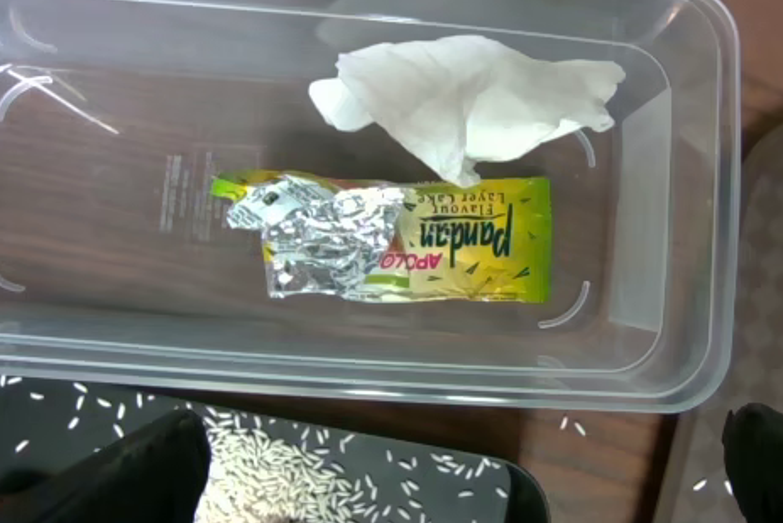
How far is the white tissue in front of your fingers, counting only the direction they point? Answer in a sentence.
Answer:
In the gripper's forward direction, the gap from the tips to the white tissue measures 13.5 cm.
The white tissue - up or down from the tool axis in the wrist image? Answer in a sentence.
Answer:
In the camera picture, the vertical way to aim at the white tissue is up.
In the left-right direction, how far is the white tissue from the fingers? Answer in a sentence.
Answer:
The off-center distance of the white tissue from the gripper centerline is 0.2 cm right.
